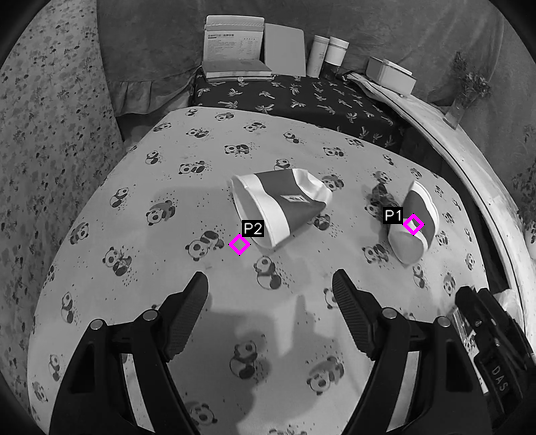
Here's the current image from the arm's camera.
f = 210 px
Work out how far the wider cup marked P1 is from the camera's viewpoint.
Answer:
The camera is 180 millimeters from the wider cup marked P1.
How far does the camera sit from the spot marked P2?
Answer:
Approximately 193 millimeters.
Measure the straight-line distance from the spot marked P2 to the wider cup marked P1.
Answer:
Roughly 183 millimeters in a straight line.
